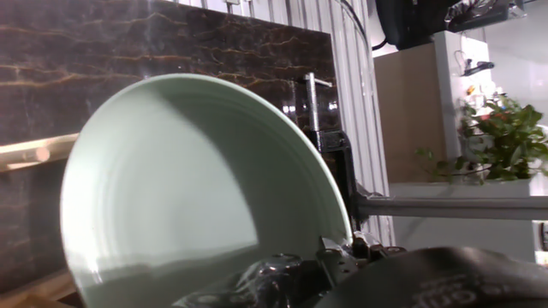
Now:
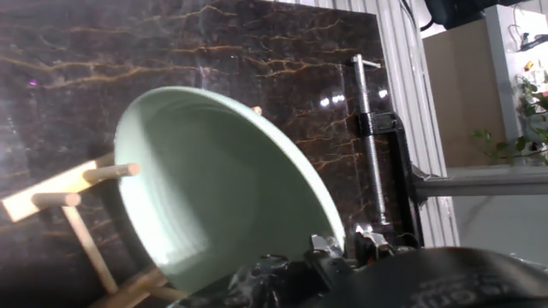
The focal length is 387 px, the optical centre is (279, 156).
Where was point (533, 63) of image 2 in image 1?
[474, 88]
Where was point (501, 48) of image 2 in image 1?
[446, 71]
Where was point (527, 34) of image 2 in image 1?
[470, 60]
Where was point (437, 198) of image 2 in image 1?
[378, 217]
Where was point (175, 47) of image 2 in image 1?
[116, 54]
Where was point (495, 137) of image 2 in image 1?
[436, 155]
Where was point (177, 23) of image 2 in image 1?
[121, 29]
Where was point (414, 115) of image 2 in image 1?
[361, 134]
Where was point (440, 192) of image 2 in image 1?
[382, 211]
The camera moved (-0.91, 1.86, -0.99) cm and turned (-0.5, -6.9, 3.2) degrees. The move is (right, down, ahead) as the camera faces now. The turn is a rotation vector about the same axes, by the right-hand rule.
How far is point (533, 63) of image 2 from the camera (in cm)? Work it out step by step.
In image 1: (474, 88)
Lens distortion: small
Without the rotation = (474, 88) rotated by (0.5, 6.9, -3.2) degrees = (532, 67)
Parallax in y = 67 - 63 = 4 px, too small to triangulate
Depth by eye ≈ 196.5 cm
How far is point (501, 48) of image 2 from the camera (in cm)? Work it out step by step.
In image 1: (446, 71)
Lens distortion: small
Without the rotation = (446, 71) rotated by (0.5, 6.9, -3.2) degrees = (499, 51)
Parallax in y = 51 - 48 = 3 px, too small to triangulate
Depth by eye ≈ 177.0 cm
